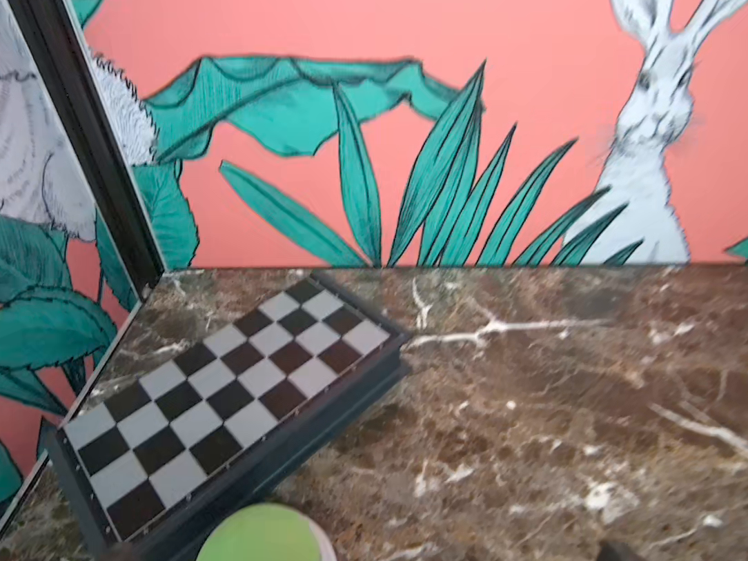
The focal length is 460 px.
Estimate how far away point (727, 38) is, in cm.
38.9
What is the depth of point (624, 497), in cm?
30.6
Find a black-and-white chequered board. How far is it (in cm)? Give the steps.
Position in the image: (179, 424)
Opposite edges: (91, 488), (339, 298)
Size in pixels = √((339 - 91)² + (488 - 298)²) = 312 px
Real size ≈ 22.4 cm
Distance = focal length × real size / size in pixels = 460 × 22.4 / 312 = 33.0 cm
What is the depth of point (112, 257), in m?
0.511
